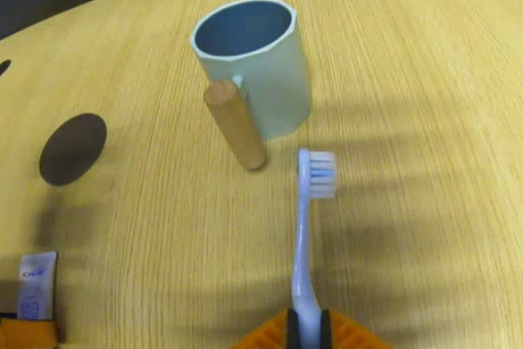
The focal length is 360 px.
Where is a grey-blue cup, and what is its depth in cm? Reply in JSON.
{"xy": [247, 34], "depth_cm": 28.2}
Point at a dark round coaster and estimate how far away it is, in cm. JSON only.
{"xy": [75, 144], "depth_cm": 33.2}
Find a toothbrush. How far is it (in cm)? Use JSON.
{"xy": [317, 161], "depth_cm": 18.2}
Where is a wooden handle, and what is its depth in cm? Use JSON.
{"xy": [222, 93], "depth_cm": 21.5}
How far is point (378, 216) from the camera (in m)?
0.246
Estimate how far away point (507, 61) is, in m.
0.311
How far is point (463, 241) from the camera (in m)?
0.225
